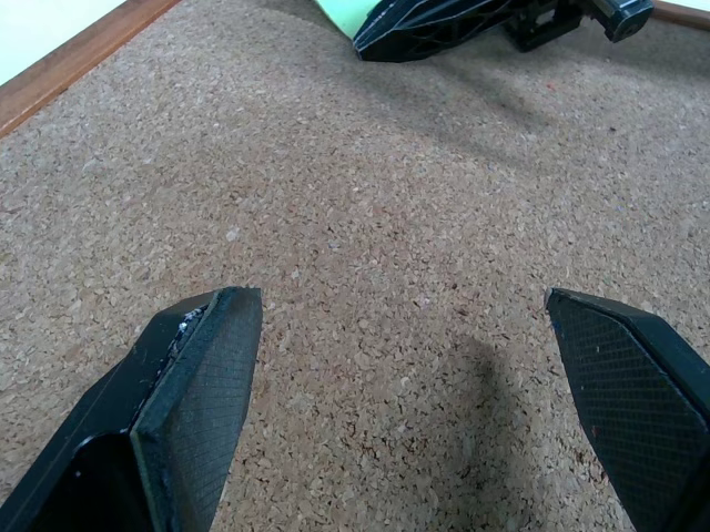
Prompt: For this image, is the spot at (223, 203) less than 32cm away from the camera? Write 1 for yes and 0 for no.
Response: 1

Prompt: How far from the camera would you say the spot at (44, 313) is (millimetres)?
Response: About 112mm

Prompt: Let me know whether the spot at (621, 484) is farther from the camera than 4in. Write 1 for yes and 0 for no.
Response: 0

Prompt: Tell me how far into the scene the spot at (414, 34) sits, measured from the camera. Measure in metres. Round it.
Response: About 0.18m

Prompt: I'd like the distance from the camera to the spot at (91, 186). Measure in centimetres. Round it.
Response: About 14cm

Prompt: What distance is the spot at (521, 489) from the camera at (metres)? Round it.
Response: About 0.10m

